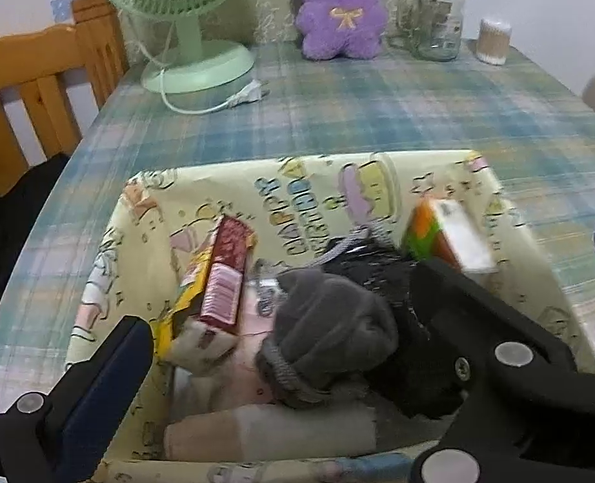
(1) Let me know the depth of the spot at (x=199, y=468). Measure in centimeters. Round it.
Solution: 11 cm
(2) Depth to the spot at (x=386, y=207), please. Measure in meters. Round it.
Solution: 0.22 m
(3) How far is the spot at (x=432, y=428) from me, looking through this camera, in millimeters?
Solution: 177 mm
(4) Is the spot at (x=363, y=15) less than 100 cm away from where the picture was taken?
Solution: yes
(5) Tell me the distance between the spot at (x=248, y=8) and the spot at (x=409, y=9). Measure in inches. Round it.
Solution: 10 in
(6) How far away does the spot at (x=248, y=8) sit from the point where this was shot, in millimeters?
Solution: 573 mm
